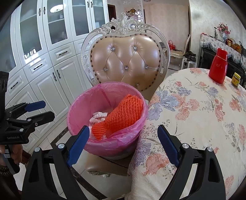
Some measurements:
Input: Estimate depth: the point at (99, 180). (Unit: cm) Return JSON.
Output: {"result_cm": 65}
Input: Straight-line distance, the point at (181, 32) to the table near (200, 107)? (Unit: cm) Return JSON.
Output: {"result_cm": 392}
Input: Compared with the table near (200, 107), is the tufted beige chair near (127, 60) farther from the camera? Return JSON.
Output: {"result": true}
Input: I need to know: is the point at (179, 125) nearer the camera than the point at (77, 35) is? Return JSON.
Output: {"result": true}
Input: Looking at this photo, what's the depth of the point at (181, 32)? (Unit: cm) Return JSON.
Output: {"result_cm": 238}
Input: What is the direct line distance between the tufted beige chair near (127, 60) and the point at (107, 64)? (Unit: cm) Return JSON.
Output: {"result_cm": 12}
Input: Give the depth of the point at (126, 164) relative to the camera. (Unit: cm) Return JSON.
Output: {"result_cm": 32}
